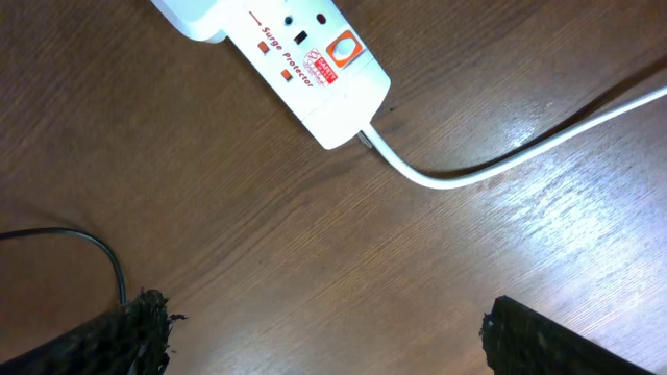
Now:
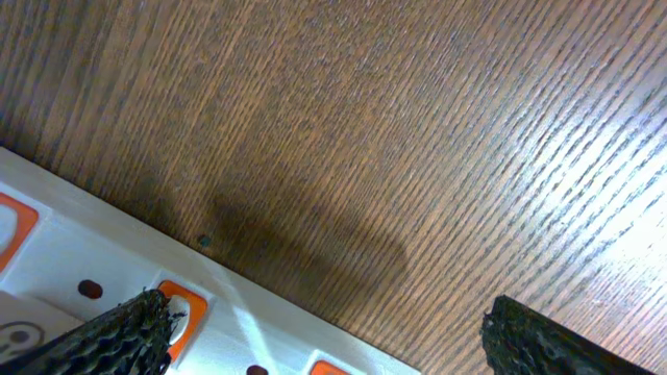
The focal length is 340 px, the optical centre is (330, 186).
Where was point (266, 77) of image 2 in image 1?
out of view
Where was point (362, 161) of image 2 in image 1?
out of view
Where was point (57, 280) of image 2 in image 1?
out of view
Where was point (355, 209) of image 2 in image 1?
out of view
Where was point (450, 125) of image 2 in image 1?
out of view
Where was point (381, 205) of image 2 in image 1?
out of view
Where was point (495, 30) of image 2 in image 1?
out of view
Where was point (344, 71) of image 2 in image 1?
out of view
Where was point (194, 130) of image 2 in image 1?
out of view
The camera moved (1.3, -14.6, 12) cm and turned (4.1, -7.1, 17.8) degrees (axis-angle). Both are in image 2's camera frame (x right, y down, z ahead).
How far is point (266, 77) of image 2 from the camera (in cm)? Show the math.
In image 1: out of view, so can't triangulate
Estimated depth ≈ 10.7 cm
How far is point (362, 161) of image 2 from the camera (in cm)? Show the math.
In image 1: out of view, so can't triangulate
Estimated depth ≈ 11.2 cm
